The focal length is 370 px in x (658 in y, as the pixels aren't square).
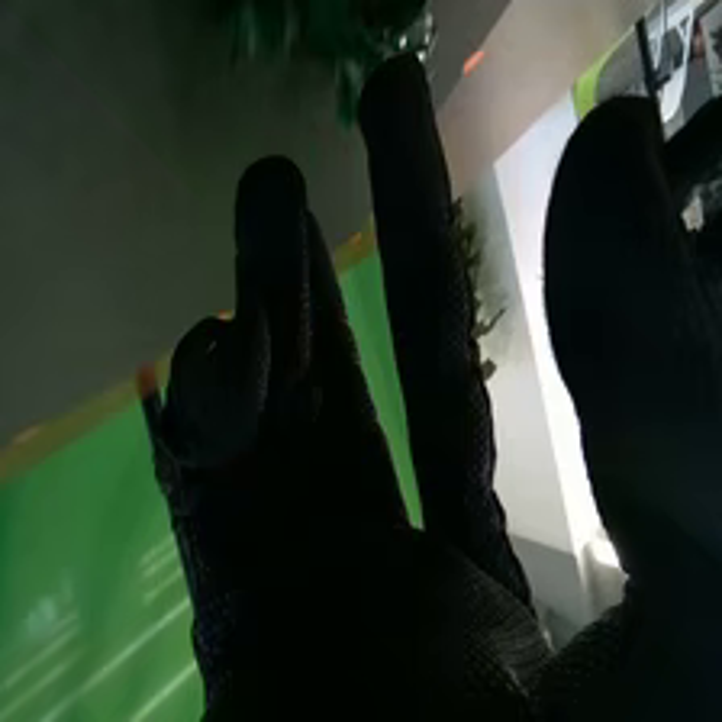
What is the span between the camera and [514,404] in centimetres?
275.6

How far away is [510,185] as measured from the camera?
253.0 centimetres

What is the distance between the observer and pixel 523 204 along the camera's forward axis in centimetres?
248.7

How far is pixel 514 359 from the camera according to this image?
2.70 meters

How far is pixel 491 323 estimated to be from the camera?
2789 mm

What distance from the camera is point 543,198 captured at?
7.847ft
